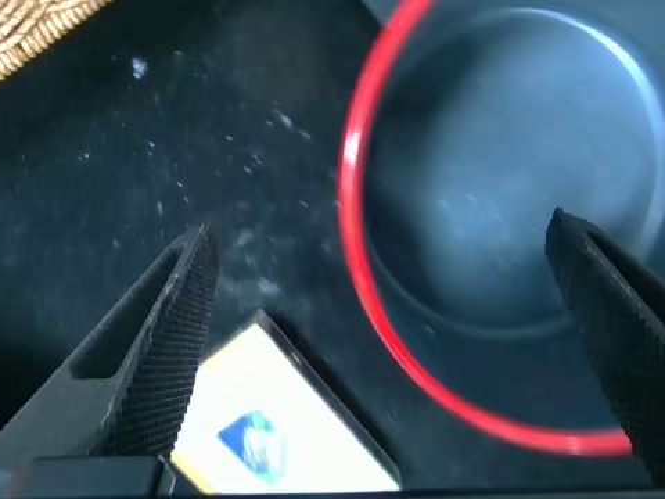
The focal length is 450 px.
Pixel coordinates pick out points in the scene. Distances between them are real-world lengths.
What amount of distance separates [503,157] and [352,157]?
9.3 cm

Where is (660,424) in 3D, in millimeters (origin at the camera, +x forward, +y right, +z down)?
(77, 58, 31)

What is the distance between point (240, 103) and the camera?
0.551ft

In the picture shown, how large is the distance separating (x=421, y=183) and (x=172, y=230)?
3.90 inches

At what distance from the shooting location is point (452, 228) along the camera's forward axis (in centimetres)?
17.9

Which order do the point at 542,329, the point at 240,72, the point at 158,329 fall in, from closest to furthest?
the point at 158,329 → the point at 240,72 → the point at 542,329

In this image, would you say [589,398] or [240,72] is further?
[240,72]

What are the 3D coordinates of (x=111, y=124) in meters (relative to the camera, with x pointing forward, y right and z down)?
(0.167, -0.082, -0.047)

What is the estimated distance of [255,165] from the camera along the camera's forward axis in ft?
0.56

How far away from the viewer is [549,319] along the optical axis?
18.8cm

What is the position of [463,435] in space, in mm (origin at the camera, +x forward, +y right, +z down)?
(196, 58, 83)

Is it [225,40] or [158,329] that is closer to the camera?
[158,329]

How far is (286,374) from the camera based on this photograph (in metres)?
0.17

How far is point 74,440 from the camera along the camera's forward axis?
65 mm

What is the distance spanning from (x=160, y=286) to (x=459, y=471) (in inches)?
6.59

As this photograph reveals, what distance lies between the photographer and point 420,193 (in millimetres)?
176

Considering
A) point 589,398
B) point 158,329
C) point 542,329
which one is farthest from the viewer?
point 542,329

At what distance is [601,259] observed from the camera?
9.5 centimetres

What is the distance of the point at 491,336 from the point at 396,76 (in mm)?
112

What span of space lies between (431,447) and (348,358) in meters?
0.06

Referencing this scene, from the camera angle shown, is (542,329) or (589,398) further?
(542,329)

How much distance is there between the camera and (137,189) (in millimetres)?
172

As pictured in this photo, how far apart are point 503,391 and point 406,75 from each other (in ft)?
0.39
